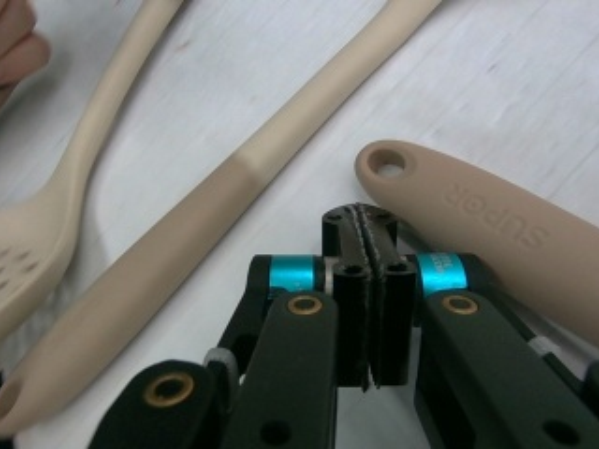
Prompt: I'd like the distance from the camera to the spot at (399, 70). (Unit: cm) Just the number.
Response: 13.1

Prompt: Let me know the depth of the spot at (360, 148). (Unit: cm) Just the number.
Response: 12.6

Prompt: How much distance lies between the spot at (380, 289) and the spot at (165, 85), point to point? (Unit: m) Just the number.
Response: 0.163

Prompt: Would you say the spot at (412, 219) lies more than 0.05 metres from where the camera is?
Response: Yes.

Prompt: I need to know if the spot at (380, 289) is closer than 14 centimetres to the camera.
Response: Yes.

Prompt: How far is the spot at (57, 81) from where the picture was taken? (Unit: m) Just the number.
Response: 0.254

